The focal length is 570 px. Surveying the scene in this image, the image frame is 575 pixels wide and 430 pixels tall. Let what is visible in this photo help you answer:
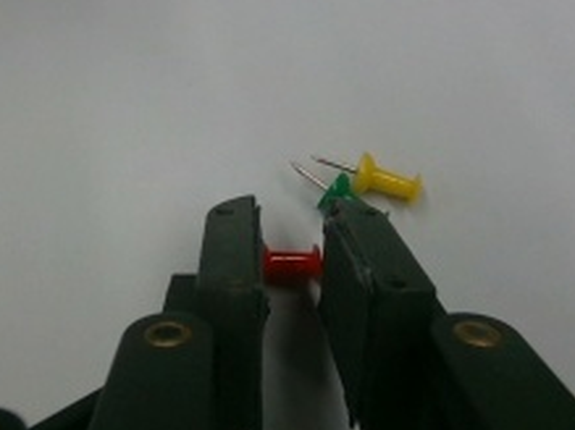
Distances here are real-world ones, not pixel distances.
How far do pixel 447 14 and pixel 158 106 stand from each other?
74 mm

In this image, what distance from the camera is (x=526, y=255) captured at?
0.12m

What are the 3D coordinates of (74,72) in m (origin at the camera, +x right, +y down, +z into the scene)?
(-0.052, -0.035, 0.135)

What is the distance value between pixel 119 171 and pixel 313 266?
0.164 feet

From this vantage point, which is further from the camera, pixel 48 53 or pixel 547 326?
pixel 48 53

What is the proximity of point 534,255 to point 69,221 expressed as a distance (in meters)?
0.10

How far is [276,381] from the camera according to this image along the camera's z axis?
0.11m

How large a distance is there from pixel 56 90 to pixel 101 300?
5.4 centimetres

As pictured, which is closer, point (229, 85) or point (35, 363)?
point (35, 363)

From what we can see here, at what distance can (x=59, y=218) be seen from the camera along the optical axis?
120 mm

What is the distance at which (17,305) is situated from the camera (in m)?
0.11

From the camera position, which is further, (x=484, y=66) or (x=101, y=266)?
(x=484, y=66)

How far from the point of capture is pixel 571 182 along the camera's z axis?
0.12 meters

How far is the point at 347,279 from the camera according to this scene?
8.3cm

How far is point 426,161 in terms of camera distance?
0.13m

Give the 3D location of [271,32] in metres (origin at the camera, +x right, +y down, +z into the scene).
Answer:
(-0.004, -0.045, 0.140)

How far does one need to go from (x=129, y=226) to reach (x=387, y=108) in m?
0.06

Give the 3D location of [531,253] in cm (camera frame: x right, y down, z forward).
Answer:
(4.9, 0.8, 11.8)

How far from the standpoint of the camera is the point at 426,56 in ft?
0.45

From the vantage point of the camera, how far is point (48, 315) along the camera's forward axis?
0.366ft

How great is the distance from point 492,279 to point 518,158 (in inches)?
1.13
